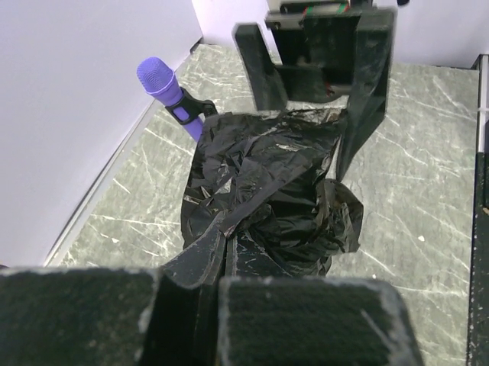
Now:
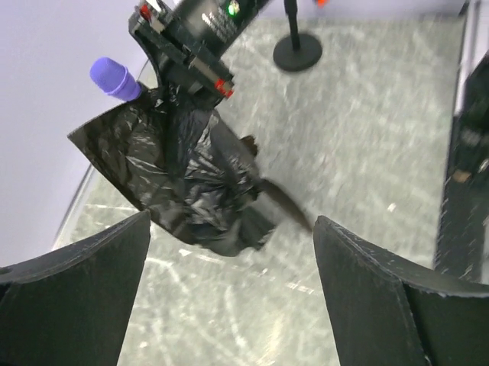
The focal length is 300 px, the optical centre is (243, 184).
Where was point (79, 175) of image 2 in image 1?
[86, 184]
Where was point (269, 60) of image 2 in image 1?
hidden
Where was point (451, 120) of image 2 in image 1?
[475, 159]
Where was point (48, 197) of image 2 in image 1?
[52, 203]
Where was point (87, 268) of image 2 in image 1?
on the gripper
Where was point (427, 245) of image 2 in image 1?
[461, 279]
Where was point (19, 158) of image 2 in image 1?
[32, 156]
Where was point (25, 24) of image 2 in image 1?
[66, 24]
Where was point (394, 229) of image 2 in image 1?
[425, 261]
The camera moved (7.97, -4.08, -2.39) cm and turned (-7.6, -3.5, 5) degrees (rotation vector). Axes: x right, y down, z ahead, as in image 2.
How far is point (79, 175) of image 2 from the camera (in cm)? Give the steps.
Match in image 1: (86, 184)
Lens distortion: small
With the camera's turn undone = (86, 184) rotated by (7.6, 3.5, -5) degrees = (107, 157)
Shift in x = 107 - 79 = 28 px
Pixels from centre = 107 - 243 = -136 px
Depth = (focal length * move right - pixels from centre * move ahead) / shift = (300 * 7.97 - (-136) * (-2.39)) / 28 = (2391 - 325.04) / 28 = 2065.96 / 28 = 73.8 cm
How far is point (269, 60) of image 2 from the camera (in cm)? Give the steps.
Match in image 1: hidden, so can't triangulate
Depth by eye: about 69.6 cm
